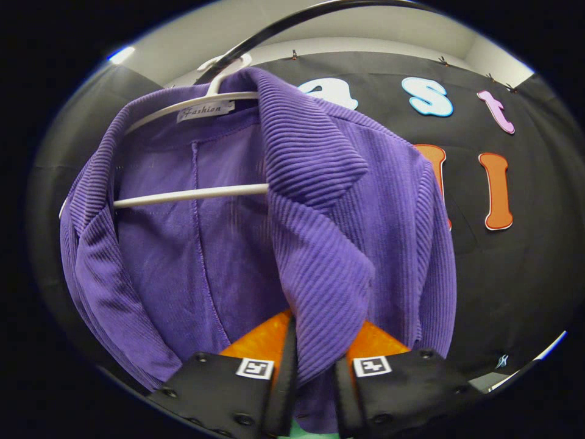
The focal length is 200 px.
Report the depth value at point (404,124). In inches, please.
Its depth is about 19.8in.

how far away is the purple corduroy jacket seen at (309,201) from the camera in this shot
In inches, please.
Looks like 3.7in.

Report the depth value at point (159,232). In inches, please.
It's about 5.5in away.

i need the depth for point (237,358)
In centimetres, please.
Point (237,358) sits about 6.0cm away.

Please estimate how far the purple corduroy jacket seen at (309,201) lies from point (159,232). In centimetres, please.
Estimated: 13.2cm.

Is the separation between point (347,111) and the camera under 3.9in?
nope

